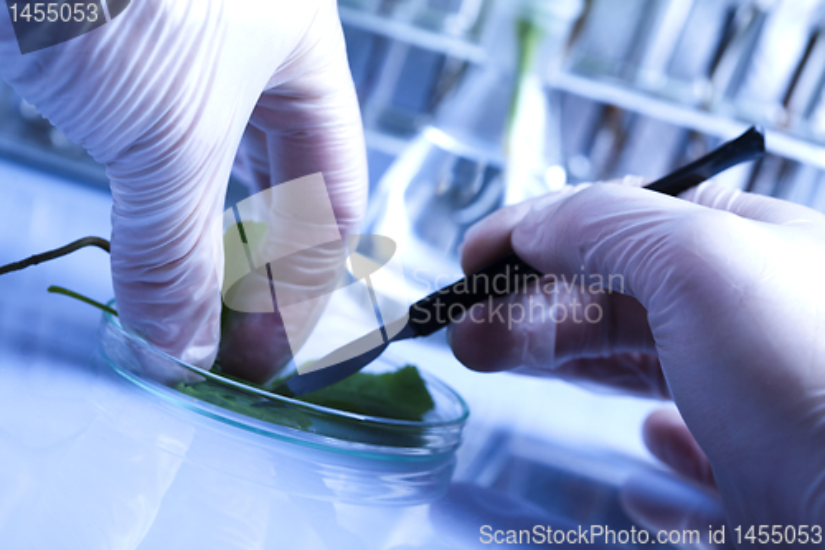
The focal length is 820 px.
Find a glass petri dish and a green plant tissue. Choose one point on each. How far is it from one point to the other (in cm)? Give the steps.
Glass petri dish: at (287, 410), depth ≈ 20.0 cm
Green plant tissue: at (339, 395), depth ≈ 23.4 cm
Gap in the image plane ≈ 1.0 cm
Depth gap = 23.4 - 20.0 = 3.4 cm
Distance = √(gap in the image plane² + depth gap²) = √(1.0² + 3.4²) = 3.5 cm
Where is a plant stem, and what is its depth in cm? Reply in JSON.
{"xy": [81, 298], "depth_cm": 22.8}
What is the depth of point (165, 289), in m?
0.22
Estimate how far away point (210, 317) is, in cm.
22.7
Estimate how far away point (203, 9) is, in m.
0.20
